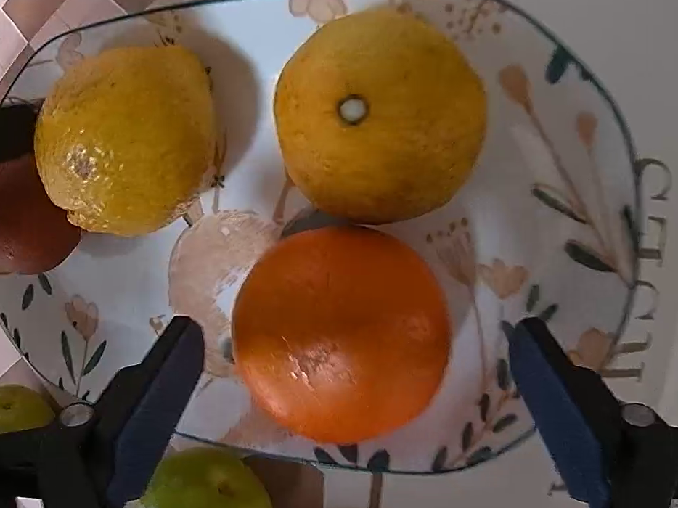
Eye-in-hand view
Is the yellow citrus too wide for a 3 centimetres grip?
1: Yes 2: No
1
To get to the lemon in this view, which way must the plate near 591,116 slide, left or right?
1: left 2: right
1
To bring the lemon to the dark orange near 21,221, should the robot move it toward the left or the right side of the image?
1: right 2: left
2
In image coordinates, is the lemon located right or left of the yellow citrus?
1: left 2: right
1
